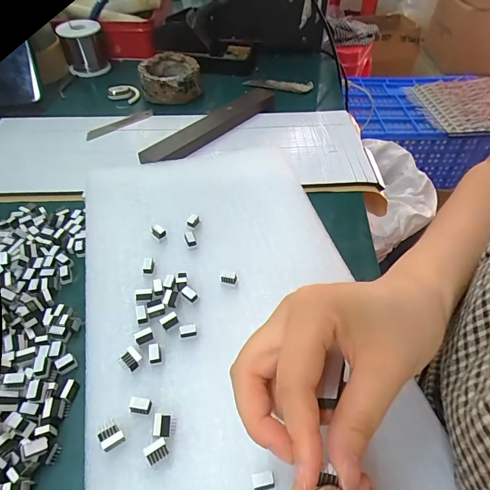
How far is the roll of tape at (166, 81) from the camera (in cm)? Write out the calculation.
Endpoints: (138, 77), (201, 77)
True span ≈ 9.0 cm
Span in pixels = 201 - 138 = 63 px
Focal length ≈ 360 px
Distance = focal length · true span / span in pixels = 360 · 9.0 / 63 = 51.4 cm
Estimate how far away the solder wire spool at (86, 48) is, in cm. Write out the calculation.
Endpoints: (74, 19), (93, 77)
True span ≈ 9.5 cm
Span in pixels = √((93 - 74)² + (77 - 19)²) = 61 px
Distance = focal length · true span / span in pixels = 360 · 9.5 / 61 = 56.1 cm
